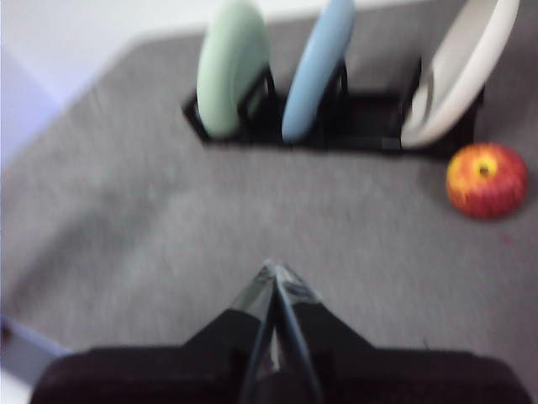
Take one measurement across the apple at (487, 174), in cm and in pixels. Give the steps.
Real span ≈ 7.5 cm
Edge pixels: (487, 143), (487, 218)
Span in the image = 218 - 143 = 75 px
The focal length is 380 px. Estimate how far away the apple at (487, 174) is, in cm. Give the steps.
Depth = focal length * real span / span in the image = 380 * 7.5 / 75 = 38.0 cm
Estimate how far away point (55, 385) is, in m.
0.052
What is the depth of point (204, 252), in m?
0.494
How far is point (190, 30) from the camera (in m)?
1.024
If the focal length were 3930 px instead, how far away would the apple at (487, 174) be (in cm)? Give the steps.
Depth = focal length * real span / span in the image = 3930 * 7.5 / 75 = 393.0 cm
